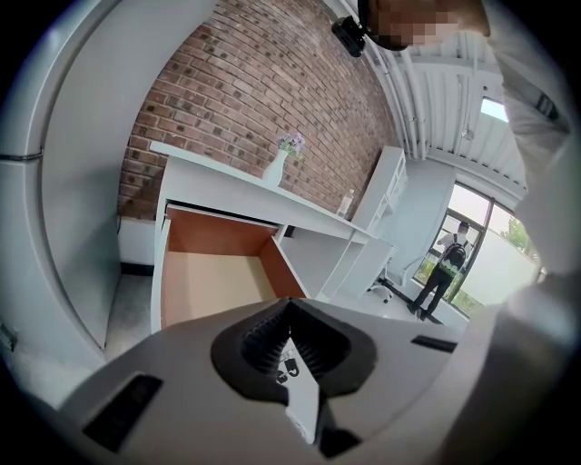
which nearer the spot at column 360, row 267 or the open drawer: the open drawer
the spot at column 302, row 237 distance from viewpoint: 101.6 cm
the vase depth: 68.2 cm
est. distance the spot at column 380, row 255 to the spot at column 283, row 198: 147.7 cm
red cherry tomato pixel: red cherry tomato not visible
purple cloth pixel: purple cloth not visible
